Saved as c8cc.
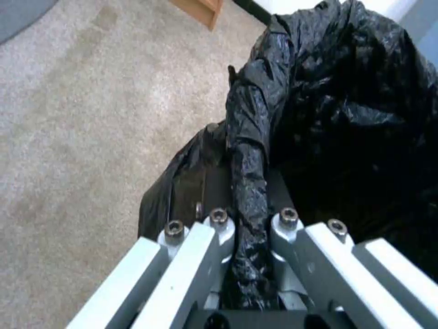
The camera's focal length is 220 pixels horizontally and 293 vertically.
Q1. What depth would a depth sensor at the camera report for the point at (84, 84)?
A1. ~18.8 in

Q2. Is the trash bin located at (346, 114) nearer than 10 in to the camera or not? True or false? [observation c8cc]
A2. True

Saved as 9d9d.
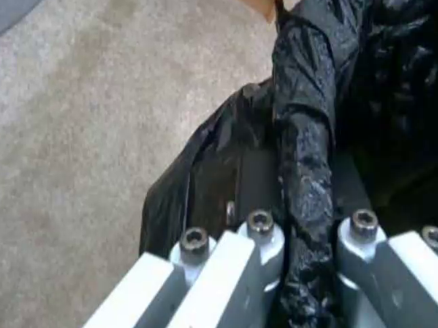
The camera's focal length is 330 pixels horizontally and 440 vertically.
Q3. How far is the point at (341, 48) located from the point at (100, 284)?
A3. ~14.8 in

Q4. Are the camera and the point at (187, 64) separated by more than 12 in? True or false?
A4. True

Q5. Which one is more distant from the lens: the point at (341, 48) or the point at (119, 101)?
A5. The point at (119, 101)

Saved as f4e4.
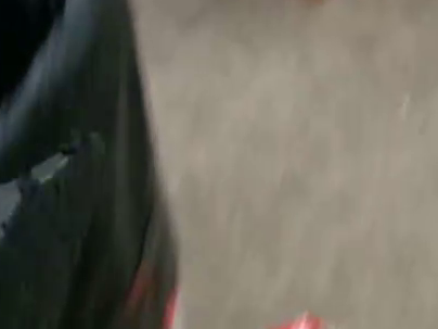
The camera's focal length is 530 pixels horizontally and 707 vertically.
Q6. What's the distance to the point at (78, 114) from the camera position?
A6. ~8.9 in

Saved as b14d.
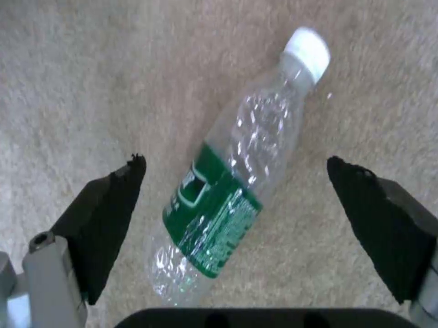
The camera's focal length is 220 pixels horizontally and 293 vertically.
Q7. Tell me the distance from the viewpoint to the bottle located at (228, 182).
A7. ~6.1 in

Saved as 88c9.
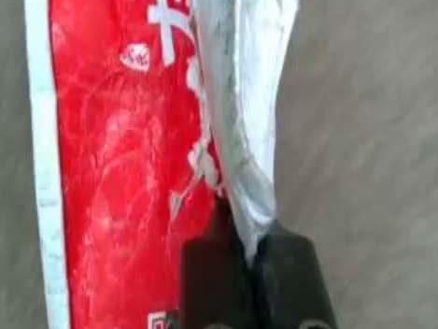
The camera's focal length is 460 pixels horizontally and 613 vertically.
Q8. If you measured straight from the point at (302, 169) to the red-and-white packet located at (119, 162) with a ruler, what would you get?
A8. ~2.9 in

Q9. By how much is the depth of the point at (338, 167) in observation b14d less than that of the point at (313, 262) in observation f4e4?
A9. 20.8 in

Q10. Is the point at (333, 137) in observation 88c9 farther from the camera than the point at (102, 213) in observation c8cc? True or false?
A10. False

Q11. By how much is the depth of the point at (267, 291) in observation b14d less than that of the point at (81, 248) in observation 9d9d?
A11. 8.1 in

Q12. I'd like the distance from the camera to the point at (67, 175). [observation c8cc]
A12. ~15.0 in

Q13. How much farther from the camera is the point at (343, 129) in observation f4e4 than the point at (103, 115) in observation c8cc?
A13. 12.9 in

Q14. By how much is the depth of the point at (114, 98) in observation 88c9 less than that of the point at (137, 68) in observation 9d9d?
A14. 16.8 in

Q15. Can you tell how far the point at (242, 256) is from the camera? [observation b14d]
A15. ~8.6 in

